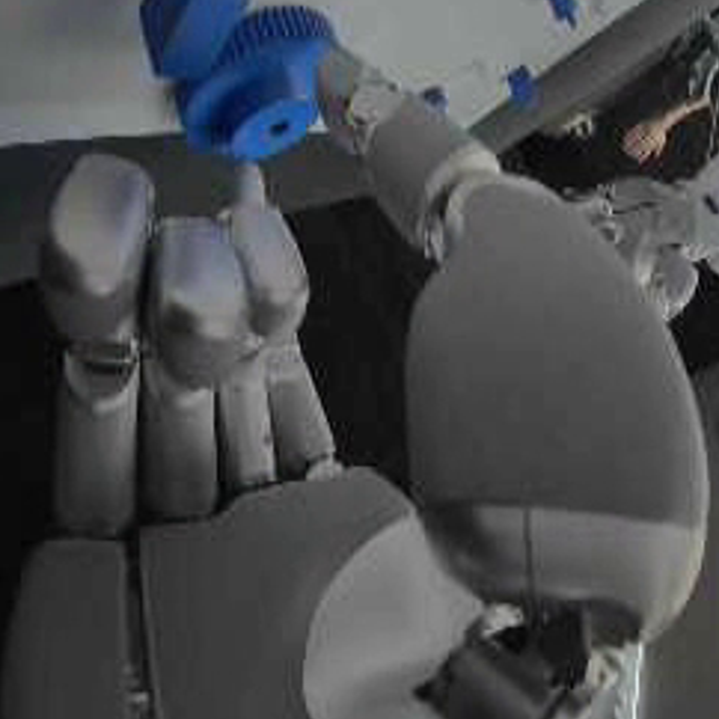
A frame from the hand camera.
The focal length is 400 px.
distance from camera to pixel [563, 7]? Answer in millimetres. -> 152 mm
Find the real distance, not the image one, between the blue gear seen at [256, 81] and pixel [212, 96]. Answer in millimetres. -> 15 mm
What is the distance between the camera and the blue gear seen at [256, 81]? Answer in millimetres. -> 107 mm
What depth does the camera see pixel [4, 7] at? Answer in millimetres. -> 48 mm
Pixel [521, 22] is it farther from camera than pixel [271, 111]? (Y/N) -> Y
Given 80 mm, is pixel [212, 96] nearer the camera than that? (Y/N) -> N
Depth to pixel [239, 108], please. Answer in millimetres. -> 110 mm
